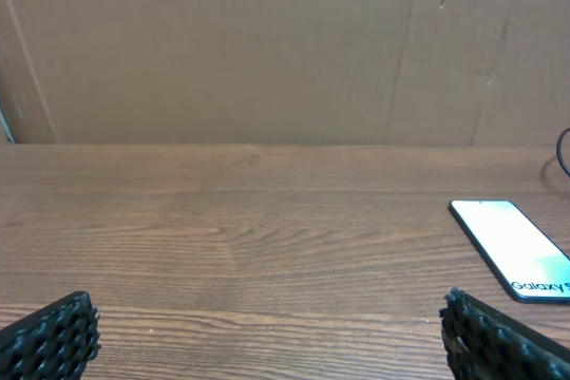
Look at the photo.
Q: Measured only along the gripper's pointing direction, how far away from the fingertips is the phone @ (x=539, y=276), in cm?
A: 17.4cm
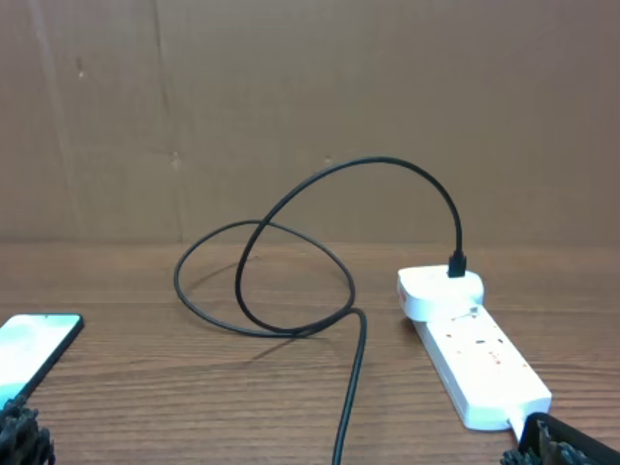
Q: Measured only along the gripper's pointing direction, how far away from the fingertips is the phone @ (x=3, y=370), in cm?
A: 24.3cm
